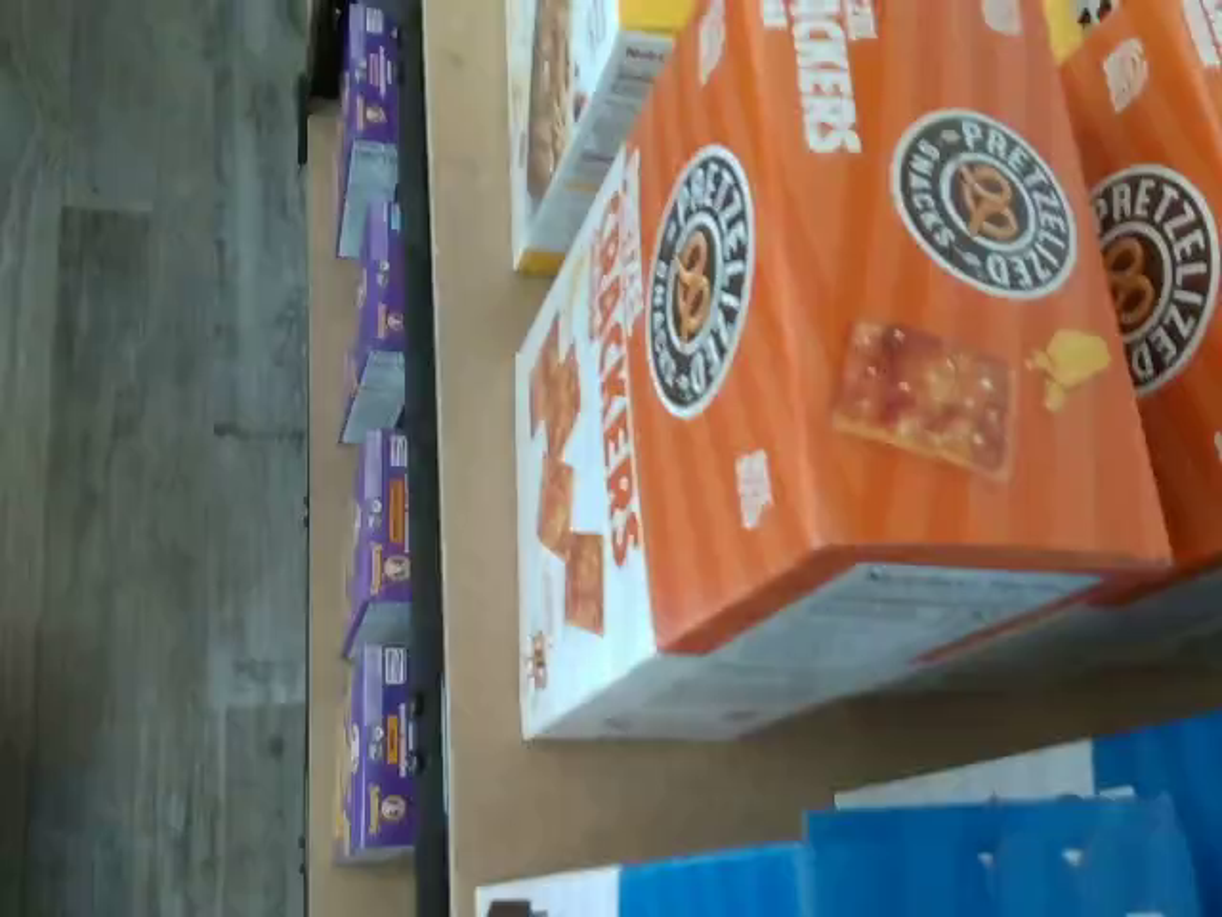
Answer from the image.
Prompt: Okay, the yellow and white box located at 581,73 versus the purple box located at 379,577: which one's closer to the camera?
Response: That's the yellow and white box.

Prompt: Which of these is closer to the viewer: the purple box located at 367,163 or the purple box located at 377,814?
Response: The purple box located at 377,814 is nearer.

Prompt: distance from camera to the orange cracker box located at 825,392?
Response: 7.8 inches.

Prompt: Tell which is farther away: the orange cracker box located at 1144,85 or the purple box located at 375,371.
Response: I'd go with the purple box.

